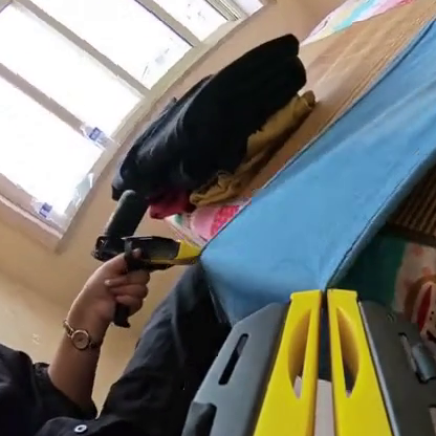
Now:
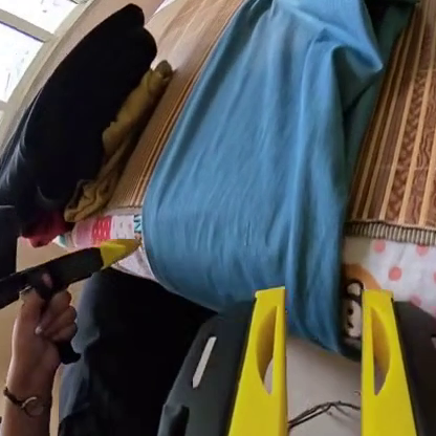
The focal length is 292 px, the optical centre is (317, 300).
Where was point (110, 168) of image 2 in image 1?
[247, 168]
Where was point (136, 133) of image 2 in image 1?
[275, 146]
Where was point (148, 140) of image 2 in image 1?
[286, 154]
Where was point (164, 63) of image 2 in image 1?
[309, 93]
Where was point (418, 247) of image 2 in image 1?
out of view
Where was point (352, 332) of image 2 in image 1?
out of view
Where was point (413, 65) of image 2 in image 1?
out of view
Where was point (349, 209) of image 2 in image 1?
out of view
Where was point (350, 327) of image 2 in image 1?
out of view
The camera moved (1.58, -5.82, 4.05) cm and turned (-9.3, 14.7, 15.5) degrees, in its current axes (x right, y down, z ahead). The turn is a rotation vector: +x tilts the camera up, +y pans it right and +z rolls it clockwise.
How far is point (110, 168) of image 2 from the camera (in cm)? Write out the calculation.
In image 1: (247, 168)
Lens distortion: too large to triangulate
Estimated depth: about 44.7 cm
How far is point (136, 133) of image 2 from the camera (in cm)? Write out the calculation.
In image 1: (275, 146)
Lens distortion: too large to triangulate
Estimated depth: about 46.2 cm
